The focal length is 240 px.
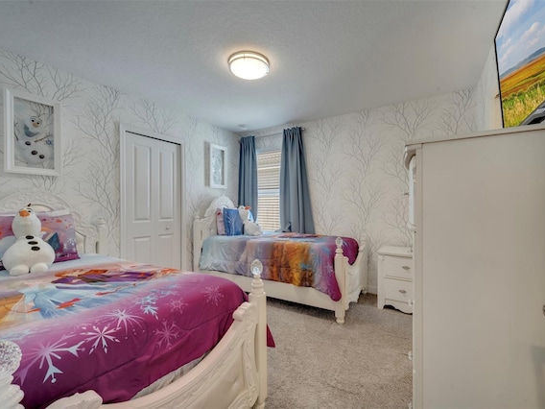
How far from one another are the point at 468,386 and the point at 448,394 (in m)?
0.09

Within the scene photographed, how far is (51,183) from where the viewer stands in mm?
2320

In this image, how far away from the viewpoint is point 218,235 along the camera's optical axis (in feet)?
11.3

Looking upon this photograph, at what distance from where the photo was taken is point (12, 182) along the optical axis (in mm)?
2108

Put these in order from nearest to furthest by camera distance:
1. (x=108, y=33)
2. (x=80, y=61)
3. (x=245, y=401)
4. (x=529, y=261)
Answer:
(x=529, y=261)
(x=245, y=401)
(x=108, y=33)
(x=80, y=61)

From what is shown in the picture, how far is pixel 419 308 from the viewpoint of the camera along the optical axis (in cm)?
99

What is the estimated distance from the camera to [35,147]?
221 centimetres

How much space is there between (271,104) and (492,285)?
287 cm

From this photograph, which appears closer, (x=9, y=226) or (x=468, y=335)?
(x=468, y=335)

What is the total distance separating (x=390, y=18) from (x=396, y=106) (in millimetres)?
1602

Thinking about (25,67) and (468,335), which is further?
(25,67)

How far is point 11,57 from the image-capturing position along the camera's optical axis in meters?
2.10

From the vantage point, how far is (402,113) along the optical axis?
302 cm

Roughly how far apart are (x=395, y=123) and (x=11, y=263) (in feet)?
12.5

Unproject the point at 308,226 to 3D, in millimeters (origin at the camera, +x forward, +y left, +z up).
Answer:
(3659, -555, -325)

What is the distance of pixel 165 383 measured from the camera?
0.99 m

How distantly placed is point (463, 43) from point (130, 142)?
11.1 ft

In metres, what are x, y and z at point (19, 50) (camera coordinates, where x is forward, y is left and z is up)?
(2.09, 2.08, 1.27)

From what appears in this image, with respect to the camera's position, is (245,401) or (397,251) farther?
(397,251)

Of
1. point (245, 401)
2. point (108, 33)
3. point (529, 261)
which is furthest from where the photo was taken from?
point (108, 33)

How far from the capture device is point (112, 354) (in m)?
0.82

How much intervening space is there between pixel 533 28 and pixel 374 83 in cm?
151

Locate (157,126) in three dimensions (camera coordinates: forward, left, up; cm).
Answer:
(316, 145, 100)
